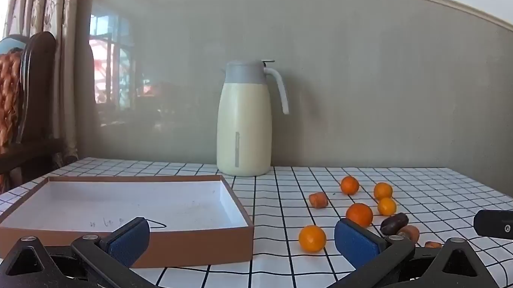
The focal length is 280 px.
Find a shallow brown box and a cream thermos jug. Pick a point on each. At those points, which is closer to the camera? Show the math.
Shallow brown box: pixel (64, 209), depth ≈ 40.9 cm
Cream thermos jug: pixel (244, 136), depth ≈ 64.6 cm
Compare the depths: 40.9 < 64.6
Closer: shallow brown box
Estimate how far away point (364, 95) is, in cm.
75.4
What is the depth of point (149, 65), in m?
0.78
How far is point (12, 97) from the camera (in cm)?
61.0
